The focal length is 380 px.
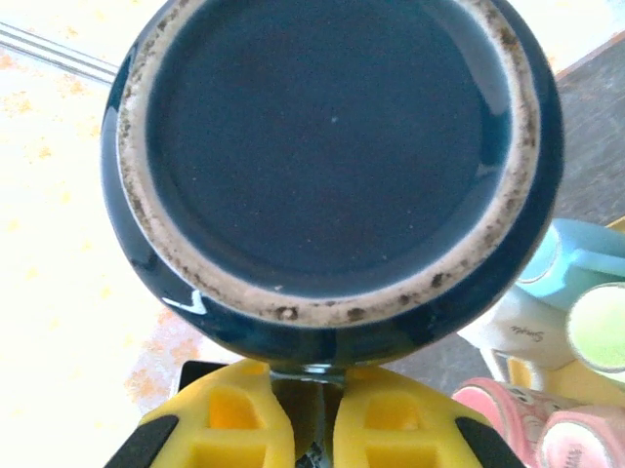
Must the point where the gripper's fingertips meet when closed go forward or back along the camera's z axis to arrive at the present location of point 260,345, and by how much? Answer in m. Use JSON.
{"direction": "back", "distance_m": 0.031}

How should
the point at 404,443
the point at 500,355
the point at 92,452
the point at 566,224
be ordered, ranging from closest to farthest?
1. the point at 404,443
2. the point at 566,224
3. the point at 500,355
4. the point at 92,452

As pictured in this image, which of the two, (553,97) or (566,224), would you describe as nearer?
(553,97)

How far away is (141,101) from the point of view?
0.222 ft

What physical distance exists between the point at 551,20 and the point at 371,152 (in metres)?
0.51

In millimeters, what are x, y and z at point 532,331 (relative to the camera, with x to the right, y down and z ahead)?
(196, 92, 343)

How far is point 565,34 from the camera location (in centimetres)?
45.0

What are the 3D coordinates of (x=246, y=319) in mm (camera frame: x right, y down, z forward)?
(-11, 14, 60)

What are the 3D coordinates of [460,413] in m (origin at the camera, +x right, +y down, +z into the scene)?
(0.024, 0.031, 0.064)

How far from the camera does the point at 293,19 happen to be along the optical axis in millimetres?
71

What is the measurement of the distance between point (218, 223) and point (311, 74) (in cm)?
3.2

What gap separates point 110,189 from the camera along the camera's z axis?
66 millimetres

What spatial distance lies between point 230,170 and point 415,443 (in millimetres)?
53

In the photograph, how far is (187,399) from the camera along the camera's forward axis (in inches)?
2.71

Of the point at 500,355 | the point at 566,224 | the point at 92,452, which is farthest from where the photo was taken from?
the point at 92,452

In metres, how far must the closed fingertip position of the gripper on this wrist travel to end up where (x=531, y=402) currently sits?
0.27

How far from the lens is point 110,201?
0.07 m

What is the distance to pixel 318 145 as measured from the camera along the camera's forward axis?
68 millimetres

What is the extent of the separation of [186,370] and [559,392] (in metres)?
0.35

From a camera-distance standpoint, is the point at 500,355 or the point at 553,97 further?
the point at 500,355

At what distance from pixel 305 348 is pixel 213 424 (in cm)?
2.0

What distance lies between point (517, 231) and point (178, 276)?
55 millimetres

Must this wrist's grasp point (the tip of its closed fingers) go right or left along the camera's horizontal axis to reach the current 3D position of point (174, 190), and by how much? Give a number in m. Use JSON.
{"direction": "left", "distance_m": 0.025}

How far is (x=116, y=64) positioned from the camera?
71.9cm

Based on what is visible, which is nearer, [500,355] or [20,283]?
[500,355]

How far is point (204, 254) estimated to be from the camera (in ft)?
0.20

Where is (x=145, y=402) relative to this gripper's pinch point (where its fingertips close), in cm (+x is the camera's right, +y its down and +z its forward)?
(-30.4, 27.0, 58.1)
